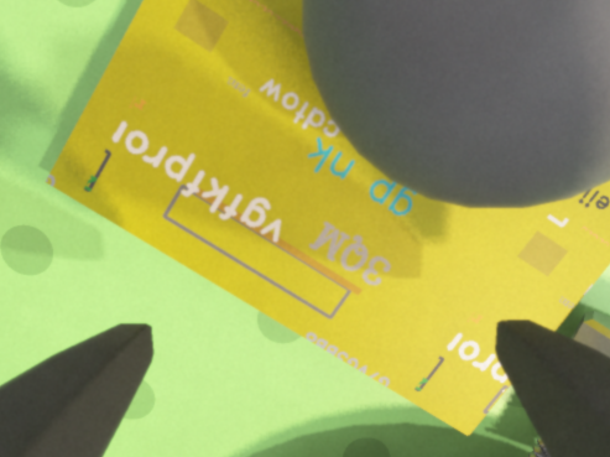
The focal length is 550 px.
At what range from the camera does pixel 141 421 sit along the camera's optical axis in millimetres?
163

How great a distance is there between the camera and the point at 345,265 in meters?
0.138

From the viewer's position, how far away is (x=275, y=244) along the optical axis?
13.8 cm

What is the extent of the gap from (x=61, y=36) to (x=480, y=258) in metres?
0.118

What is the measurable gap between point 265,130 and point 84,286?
6.8cm

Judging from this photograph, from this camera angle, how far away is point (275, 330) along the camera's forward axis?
15.4 centimetres

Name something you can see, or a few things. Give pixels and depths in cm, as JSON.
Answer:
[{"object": "ball", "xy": [510, 48], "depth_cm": 6.3}, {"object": "book", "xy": [307, 211], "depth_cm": 13.5}]

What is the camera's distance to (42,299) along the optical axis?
15.4 cm

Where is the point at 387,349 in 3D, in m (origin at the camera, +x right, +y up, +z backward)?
(0.022, -0.032, -0.144)

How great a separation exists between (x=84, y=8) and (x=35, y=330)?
0.088m

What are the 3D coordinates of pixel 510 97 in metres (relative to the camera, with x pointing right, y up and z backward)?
(0.025, 0.016, -0.066)

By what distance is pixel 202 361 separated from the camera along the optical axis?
15.7 cm

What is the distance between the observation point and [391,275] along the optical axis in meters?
0.139

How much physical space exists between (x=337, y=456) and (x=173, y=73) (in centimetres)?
11.7

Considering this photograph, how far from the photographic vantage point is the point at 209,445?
164 mm
